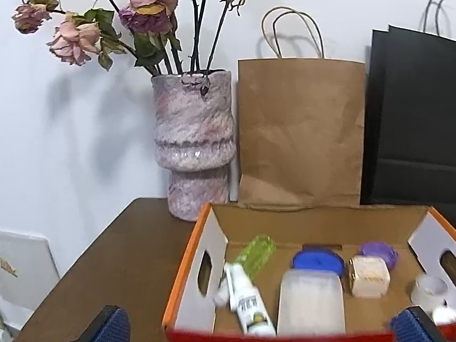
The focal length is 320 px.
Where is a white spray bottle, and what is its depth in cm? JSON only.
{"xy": [248, 303], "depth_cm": 29.4}
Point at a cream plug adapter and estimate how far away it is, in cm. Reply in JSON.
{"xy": [368, 277], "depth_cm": 33.6}
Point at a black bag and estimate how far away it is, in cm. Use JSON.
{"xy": [442, 127], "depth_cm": 40.0}
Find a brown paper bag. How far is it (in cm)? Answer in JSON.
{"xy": [299, 132], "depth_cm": 47.4}
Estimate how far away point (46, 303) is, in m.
0.316
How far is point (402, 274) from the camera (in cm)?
38.5
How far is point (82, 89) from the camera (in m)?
0.528
